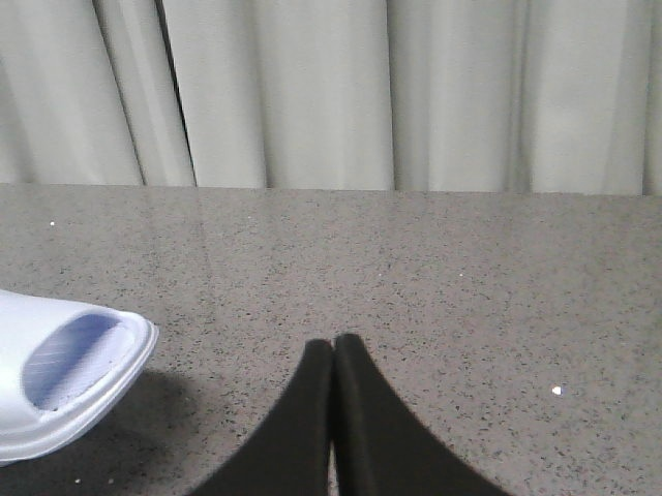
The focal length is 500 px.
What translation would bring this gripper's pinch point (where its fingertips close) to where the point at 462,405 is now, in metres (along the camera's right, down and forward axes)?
(0.080, 0.074, 0.203)

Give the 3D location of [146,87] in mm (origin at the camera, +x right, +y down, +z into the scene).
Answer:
(-229, -182, 620)

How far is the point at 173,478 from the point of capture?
28.2 cm

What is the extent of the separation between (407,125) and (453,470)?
575 mm

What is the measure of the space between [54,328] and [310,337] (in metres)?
0.18

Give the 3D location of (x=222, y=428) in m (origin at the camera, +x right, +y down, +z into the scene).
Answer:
(-0.069, 0.117, 0.312)

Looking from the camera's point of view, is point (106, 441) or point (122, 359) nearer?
point (122, 359)

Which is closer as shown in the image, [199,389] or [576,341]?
[199,389]

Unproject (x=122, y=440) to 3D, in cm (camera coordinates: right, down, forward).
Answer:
(-12.8, 12.2, 30.7)

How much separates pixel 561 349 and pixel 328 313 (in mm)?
174

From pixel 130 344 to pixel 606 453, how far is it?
268mm

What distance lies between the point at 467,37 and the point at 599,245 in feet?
0.83

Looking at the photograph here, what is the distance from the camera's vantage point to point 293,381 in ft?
0.30

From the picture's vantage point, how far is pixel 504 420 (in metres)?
0.31

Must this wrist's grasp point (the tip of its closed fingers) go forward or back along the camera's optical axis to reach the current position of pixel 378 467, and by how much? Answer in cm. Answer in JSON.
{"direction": "back", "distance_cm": 5.1}

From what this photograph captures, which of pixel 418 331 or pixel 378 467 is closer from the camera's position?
pixel 378 467

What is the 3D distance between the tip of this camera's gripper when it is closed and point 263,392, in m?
0.24

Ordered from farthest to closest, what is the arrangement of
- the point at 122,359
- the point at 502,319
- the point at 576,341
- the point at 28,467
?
the point at 502,319, the point at 576,341, the point at 28,467, the point at 122,359

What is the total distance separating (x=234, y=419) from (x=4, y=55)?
59.1cm

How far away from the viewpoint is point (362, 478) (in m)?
0.06

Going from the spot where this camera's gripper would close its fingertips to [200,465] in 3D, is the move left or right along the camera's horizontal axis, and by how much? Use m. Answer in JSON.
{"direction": "left", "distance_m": 0.077}

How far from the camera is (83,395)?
9.17 inches

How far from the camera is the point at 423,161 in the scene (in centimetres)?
62.7

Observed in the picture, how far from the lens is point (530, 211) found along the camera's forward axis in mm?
564

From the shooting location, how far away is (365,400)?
0.277 ft

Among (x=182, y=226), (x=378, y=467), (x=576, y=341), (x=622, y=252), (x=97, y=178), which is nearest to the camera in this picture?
(x=378, y=467)

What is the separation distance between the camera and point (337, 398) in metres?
0.09
